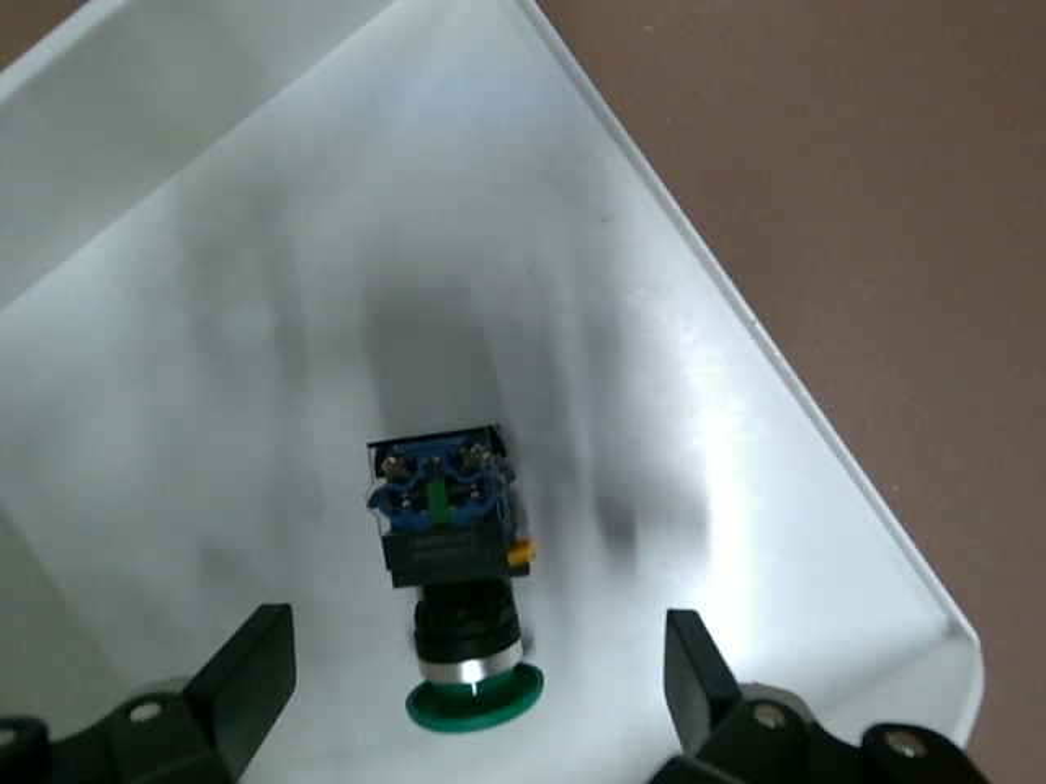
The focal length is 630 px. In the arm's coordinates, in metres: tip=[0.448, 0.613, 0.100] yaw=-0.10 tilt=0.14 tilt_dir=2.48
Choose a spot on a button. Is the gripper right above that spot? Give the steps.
Button: at (450, 564)
Spot straight below the gripper: (487, 620)
Error right in the picture ≈ -0.010 m
Error up in the picture ≈ 0.015 m
Picture right, in the arm's axes = (cos(yaw), sin(yaw)) = (cos(-0.10), sin(-0.10)) = (0.995, -0.100)
Picture up, in the arm's axes = (-sin(yaw), cos(yaw)) = (0.100, 0.995)
Move = error right × picture right + error up × picture up = -0.010 × (0.995, -0.100) + 0.015 × (0.100, 0.995) = (-0.008, 0.016) m
New position = tip + move = (0.448, 0.613) + (-0.008, 0.016) = (0.440, 0.629) m
Length of the move = √((-0.008)² + 0.016²) = 0.018 m
Lined up (within 0.02 m)? 0.018 < 0.02, so yes
